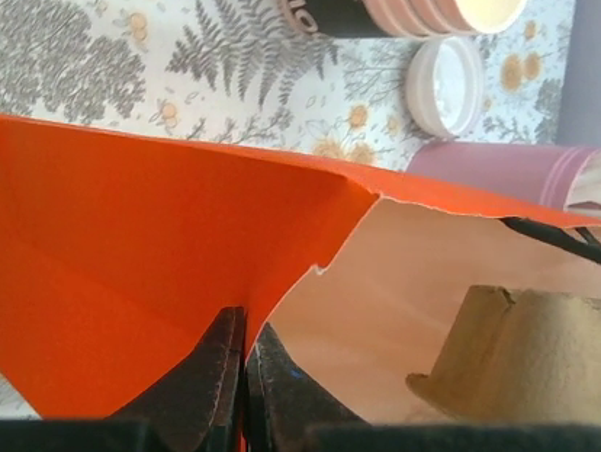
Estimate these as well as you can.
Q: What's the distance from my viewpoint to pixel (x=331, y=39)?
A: Along the camera's viewing axis, pixel (x=331, y=39) is 47.4 centimetres out.
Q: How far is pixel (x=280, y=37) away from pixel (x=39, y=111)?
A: As the crow flies, pixel (x=280, y=37) to pixel (x=39, y=111) is 19.3 centimetres.
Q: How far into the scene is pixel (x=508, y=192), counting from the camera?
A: Pixel (x=508, y=192) lies at roughly 47.5 centimetres from the camera.
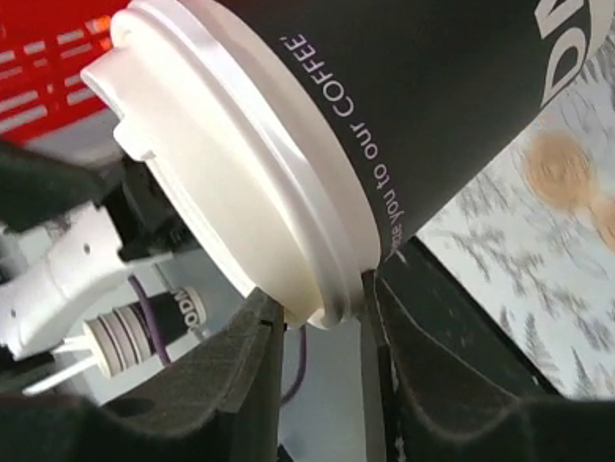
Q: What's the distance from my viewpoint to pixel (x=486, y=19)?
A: Along the camera's viewing axis, pixel (x=486, y=19) is 13.2 centimetres out.
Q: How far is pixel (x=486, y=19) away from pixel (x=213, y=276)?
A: As the crow flies, pixel (x=486, y=19) to pixel (x=213, y=276) is 70.7 centimetres.
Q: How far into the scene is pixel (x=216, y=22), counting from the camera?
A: Pixel (x=216, y=22) lies at roughly 11.6 centimetres from the camera.
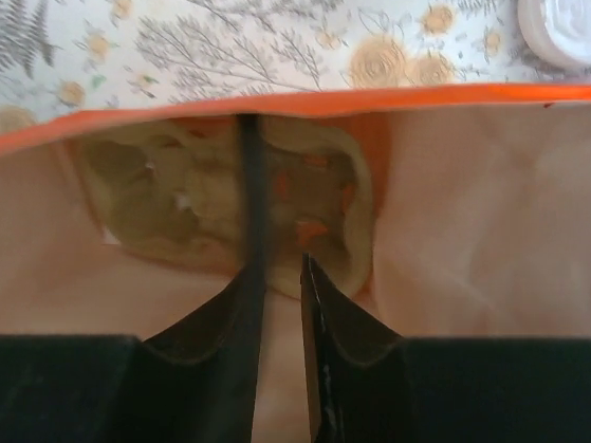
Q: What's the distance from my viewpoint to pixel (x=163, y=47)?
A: Along the camera's viewing axis, pixel (x=163, y=47) is 30.8 centimetres out.
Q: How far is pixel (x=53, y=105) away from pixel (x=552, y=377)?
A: As the crow flies, pixel (x=53, y=105) to pixel (x=552, y=377) is 36.8 centimetres.
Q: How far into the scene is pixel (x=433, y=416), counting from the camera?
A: Pixel (x=433, y=416) lies at roughly 3.3 centimetres from the camera.
